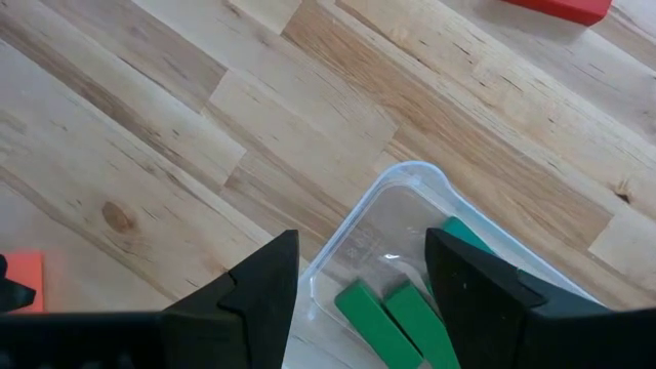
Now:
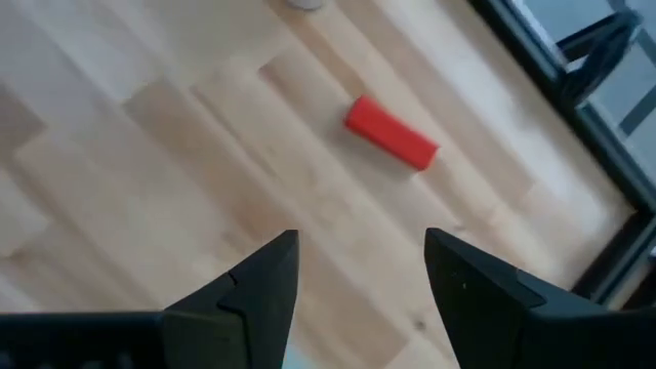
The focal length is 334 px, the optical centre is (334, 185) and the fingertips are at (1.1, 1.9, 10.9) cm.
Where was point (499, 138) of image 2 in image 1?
out of view
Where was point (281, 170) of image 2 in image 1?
[436, 59]
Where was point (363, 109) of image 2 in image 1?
out of view
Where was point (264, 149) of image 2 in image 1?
[414, 41]
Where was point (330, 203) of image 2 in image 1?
[493, 84]
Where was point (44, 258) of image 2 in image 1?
[251, 180]
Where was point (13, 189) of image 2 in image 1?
[215, 127]
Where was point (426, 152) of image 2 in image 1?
out of view
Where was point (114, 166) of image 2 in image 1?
[285, 90]
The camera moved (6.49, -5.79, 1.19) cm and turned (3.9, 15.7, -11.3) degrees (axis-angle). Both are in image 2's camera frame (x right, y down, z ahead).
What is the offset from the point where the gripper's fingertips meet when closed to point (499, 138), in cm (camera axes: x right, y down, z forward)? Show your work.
In image 1: out of view, so can't triangulate
Depth ≈ 31.5 cm
Right of the camera ≈ 15.7 cm
Down from the camera ≈ -4.5 cm
Offset = (right, down, depth) − fingertips = (15.7, -4.5, 31.5) − (1.1, 1.9, 10.9) = (14.6, -6.4, 20.6) cm
Between the fingers? no
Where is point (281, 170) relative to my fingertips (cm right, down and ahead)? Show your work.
In image 1: (436, 59)
Lens distortion: small
Corrected for the turn = (436, 59) rotated by (-3.9, -15.7, 11.3) degrees = (360, 102)
Parallax in x = 360 − 281 = 79 px
Pixels from centre = 360 − 334 = 26 px
Depth = (focal length × move right − pixels from centre × move ahead) / parallax = (334 × 6.49 − 26 × 1.19) / 79 = (2167.66 − 30.94) / 79 = 2136.72 / 79 = 27.0 cm
Right of the camera = (x − centre x) × depth / focal length = (281 − 334) × 27.0 / 334 = -4.3 cm
Down from the camera = (y − centre y) × depth / focal length = (170 − 185) × 27.0 / 334 = -1.2 cm
Offset = (right, down, depth) − fingertips = (-4.3, -1.2, 27.0) − (1.1, 1.9, 10.9) = (-5.4, -3.1, 16.1) cm
Between the fingers? no
